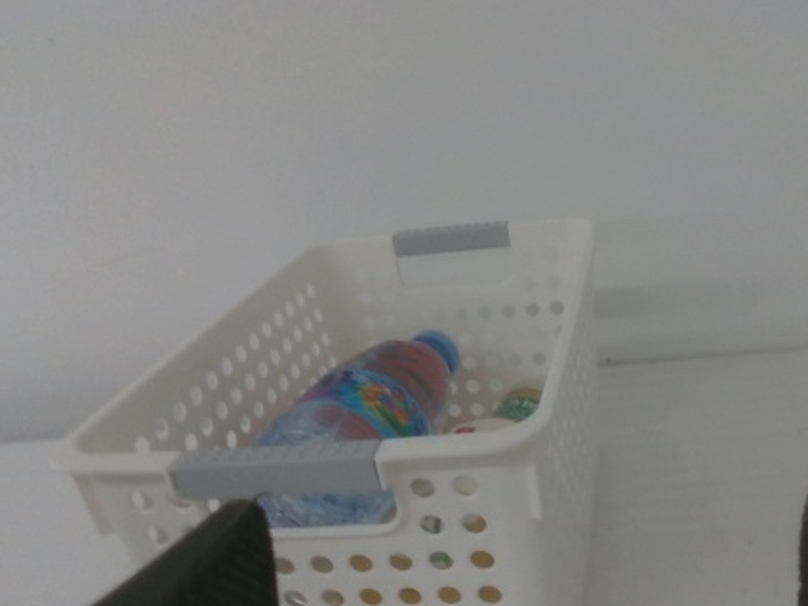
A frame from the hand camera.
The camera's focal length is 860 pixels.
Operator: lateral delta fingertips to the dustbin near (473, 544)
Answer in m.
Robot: Left 0.016 metres
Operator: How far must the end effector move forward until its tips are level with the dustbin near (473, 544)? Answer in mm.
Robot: Approx. 145 millimetres
